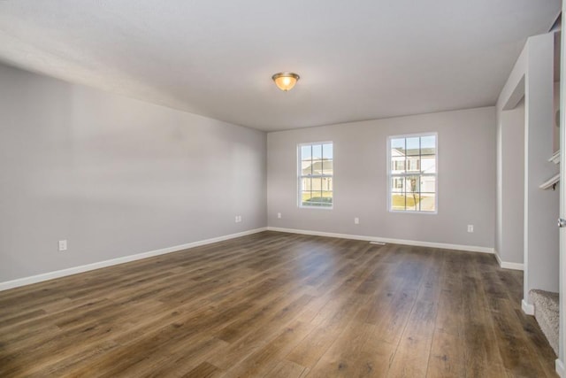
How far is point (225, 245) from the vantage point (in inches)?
207

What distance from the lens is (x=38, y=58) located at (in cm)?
290

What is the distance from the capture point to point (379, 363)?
1790 mm

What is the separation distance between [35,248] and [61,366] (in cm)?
216

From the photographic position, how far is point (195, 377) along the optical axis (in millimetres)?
1649

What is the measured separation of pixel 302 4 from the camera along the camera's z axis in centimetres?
204

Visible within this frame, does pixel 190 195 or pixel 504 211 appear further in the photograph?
pixel 190 195

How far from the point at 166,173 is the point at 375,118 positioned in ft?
12.9

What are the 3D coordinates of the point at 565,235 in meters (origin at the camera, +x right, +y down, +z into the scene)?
(1.56, 0.26, 1.58)

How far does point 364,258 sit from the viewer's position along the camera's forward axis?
14.3 ft

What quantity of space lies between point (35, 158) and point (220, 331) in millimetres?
2980

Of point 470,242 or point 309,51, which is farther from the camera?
point 470,242

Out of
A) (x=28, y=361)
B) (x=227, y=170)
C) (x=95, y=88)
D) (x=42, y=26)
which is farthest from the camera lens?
(x=227, y=170)

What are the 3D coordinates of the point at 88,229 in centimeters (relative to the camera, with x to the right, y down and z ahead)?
(-254, 53, 375)

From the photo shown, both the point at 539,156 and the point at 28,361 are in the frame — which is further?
the point at 539,156

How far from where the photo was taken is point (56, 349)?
76.7 inches

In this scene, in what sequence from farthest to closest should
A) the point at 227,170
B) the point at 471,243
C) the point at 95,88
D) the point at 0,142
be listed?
the point at 227,170
the point at 471,243
the point at 95,88
the point at 0,142

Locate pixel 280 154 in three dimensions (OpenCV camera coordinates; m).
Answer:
(-0.05, -0.82, 6.83)

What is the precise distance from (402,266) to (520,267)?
4.85ft

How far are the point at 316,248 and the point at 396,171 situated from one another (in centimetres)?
218

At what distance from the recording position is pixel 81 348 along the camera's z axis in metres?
1.95

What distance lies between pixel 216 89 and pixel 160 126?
1.39 metres

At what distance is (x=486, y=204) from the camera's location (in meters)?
4.73
